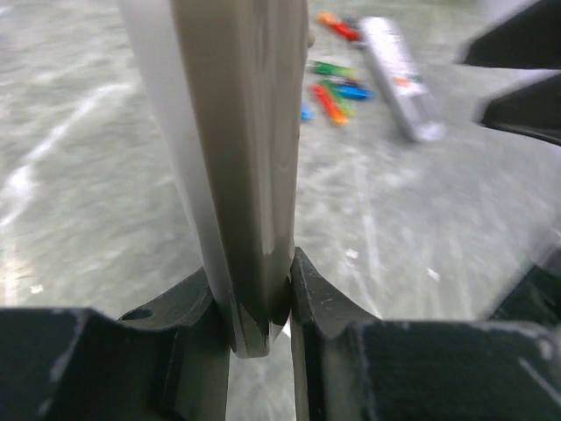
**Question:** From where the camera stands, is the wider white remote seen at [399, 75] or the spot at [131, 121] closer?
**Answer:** The spot at [131, 121].

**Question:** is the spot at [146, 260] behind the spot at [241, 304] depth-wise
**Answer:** Yes.

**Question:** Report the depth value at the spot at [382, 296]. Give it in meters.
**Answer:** About 0.298 meters.

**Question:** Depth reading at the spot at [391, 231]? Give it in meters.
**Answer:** About 0.325 meters.

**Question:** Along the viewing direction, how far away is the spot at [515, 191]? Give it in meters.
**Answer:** About 0.478 meters.

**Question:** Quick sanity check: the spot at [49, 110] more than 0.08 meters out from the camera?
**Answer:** Yes.

